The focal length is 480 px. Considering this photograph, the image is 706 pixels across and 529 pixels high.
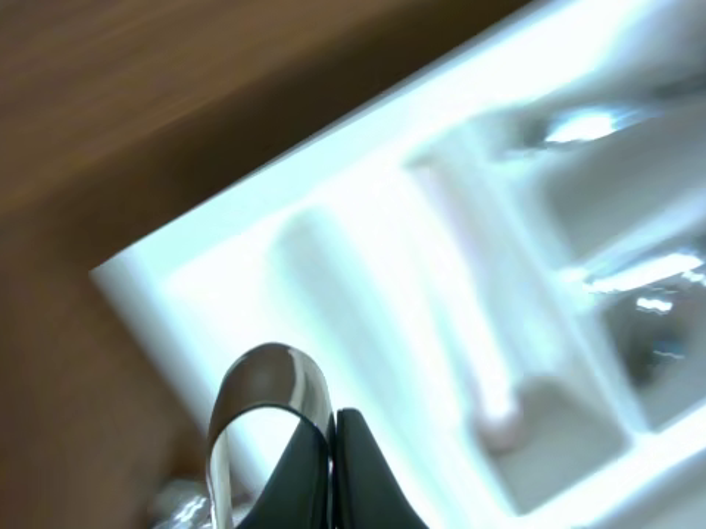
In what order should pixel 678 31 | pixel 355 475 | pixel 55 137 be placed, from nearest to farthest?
pixel 355 475, pixel 55 137, pixel 678 31

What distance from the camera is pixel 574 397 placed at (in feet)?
0.936

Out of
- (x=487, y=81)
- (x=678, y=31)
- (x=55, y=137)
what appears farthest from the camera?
(x=678, y=31)

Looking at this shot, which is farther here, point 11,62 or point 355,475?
point 11,62

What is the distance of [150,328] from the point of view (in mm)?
259

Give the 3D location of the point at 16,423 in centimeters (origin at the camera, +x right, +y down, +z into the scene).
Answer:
(-18.6, 8.8, 25.5)

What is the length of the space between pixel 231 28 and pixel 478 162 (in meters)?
0.152

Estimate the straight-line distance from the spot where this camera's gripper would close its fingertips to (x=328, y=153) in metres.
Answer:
0.146

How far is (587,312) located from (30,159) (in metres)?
0.323

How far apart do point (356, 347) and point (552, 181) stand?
0.147 metres

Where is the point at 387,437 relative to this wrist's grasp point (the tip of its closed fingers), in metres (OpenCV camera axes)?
(0.024, 0.068, 0.187)

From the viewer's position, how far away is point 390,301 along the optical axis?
0.897 ft

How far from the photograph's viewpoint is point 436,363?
0.920ft

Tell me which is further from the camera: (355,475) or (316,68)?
(316,68)

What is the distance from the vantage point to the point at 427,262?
0.893 feet

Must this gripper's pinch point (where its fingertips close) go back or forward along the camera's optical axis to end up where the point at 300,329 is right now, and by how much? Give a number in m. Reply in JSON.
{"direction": "forward", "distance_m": 0.174}

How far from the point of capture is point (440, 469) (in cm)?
28.9

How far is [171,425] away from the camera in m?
0.266

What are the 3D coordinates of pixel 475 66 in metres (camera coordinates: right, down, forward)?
(0.056, -0.090, 0.218)

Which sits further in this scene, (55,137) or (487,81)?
(55,137)

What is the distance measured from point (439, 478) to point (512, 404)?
0.063 meters

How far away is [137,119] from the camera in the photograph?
0.248 metres

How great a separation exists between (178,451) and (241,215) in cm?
14.9

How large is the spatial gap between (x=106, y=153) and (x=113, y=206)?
28mm

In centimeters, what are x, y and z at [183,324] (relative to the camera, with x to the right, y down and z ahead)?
(-9.4, 3.3, 26.0)

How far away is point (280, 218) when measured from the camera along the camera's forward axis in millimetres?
260

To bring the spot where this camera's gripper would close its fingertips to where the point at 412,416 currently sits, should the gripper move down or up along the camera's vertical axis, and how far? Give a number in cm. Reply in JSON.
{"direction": "down", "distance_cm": 5.6}
